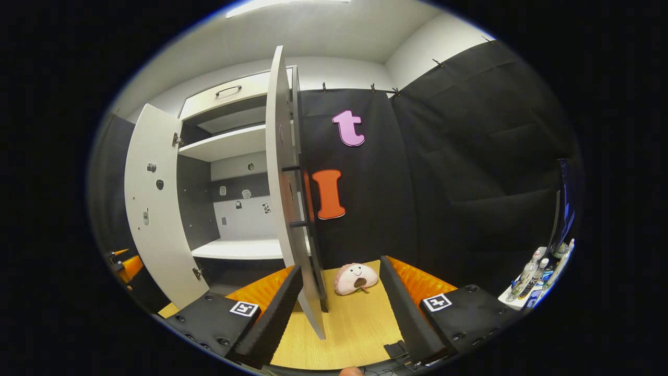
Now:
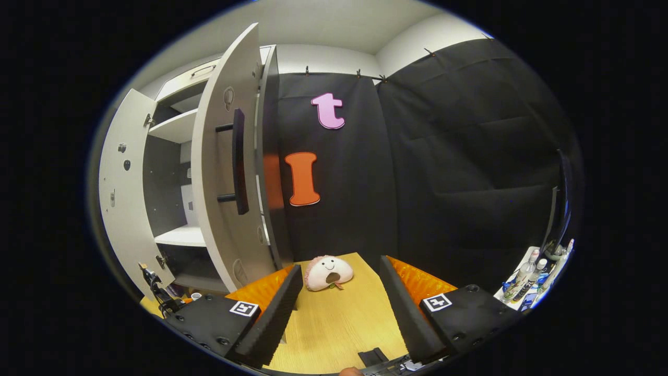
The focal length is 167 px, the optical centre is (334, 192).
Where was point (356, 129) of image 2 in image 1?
[375, 145]
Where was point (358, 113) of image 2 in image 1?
[376, 129]
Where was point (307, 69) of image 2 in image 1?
[323, 85]
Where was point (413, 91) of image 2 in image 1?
[426, 105]
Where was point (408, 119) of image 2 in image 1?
[423, 133]
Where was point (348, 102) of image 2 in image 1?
[366, 118]
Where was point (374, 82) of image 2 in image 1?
[388, 96]
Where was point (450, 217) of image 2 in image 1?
[465, 224]
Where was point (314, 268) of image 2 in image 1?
[343, 274]
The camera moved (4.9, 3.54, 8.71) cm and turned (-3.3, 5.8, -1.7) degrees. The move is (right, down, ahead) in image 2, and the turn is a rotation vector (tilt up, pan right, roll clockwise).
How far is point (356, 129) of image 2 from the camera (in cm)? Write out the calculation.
In image 1: (375, 145)
Lens distortion: too large to triangulate
Depth by eye ≈ 102.2 cm
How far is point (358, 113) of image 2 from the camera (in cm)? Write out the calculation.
In image 1: (376, 129)
Lens distortion: too large to triangulate
Depth by eye ≈ 103.0 cm
